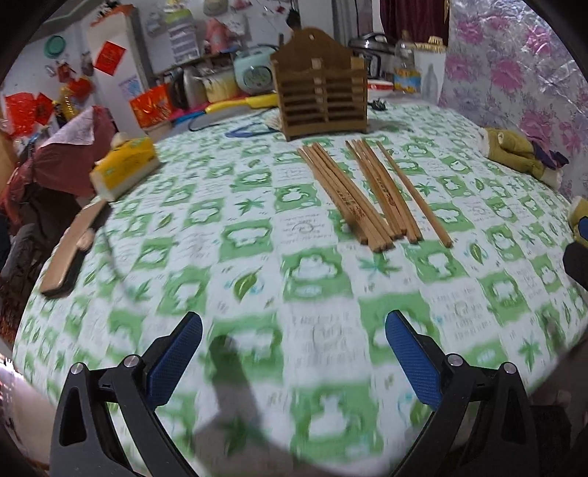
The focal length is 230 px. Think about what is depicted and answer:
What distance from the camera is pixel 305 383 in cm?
10.0

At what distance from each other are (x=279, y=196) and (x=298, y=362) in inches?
6.31

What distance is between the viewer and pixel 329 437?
7.9cm

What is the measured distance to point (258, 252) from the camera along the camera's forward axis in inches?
6.66

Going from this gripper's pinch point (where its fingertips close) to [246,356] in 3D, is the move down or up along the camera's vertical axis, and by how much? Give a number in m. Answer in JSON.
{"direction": "down", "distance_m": 0.024}

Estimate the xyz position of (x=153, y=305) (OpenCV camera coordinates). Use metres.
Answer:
(-0.105, 0.041, 0.140)

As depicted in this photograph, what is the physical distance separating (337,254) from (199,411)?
13.7 cm

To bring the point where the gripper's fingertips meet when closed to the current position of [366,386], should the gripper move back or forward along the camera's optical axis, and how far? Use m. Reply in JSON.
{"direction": "back", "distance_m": 0.035}

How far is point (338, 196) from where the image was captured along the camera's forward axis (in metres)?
0.20

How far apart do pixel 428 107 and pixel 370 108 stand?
228 millimetres

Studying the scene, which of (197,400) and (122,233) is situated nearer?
(197,400)

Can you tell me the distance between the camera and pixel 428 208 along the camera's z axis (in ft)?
0.61

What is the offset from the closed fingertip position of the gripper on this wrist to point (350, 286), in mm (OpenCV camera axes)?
(35, -11, 10)

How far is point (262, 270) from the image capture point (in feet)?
0.51

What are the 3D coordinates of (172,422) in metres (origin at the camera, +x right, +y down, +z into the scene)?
(-0.069, 0.096, 0.085)

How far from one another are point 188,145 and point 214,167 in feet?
0.59

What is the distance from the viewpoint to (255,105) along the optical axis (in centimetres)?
59.3

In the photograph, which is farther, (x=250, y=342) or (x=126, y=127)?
(x=126, y=127)

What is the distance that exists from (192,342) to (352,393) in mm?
84

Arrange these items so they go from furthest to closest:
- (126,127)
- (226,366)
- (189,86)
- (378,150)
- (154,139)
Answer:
(126,127)
(154,139)
(189,86)
(378,150)
(226,366)

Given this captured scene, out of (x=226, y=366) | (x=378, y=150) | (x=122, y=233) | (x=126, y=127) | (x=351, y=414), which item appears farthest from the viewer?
(x=126, y=127)

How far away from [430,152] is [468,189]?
0.10 meters

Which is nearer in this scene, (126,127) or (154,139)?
(154,139)

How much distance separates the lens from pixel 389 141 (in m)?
0.30

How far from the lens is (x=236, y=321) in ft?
0.42

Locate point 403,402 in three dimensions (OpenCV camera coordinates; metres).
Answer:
(0.054, 0.077, 0.085)

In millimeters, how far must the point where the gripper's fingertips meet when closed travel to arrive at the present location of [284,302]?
9
